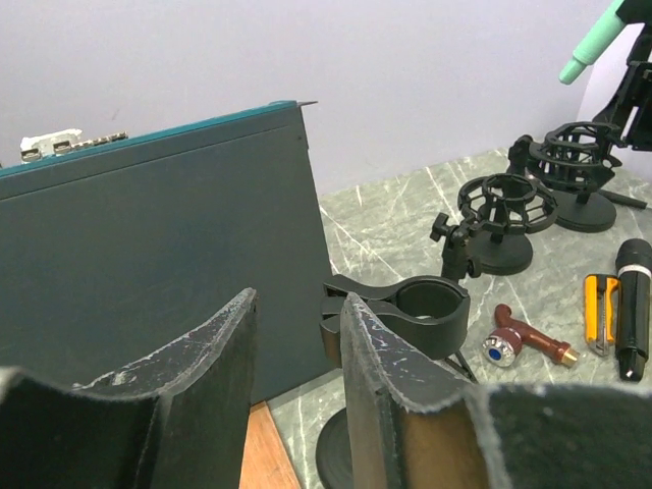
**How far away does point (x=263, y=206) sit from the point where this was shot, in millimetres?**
410 millimetres

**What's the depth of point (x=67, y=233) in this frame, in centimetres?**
34.3 centimetres

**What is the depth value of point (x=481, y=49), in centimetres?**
75.8 centimetres

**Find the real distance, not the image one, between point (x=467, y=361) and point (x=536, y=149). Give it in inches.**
10.3 inches

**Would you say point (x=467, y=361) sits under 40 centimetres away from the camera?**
no

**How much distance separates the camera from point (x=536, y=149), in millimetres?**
513 millimetres

